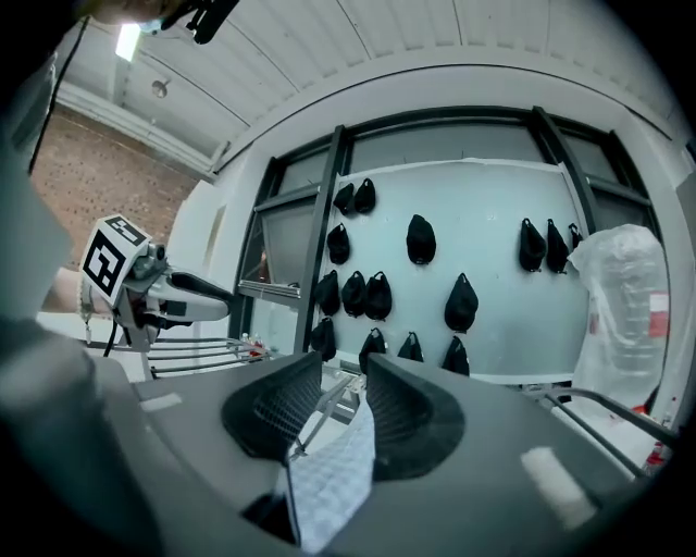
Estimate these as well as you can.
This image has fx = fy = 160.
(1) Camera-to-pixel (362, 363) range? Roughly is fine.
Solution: 78 cm
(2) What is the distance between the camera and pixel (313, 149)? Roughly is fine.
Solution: 148 cm
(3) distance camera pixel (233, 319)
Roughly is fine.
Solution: 137 cm
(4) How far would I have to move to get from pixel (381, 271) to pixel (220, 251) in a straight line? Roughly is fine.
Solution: 138 cm
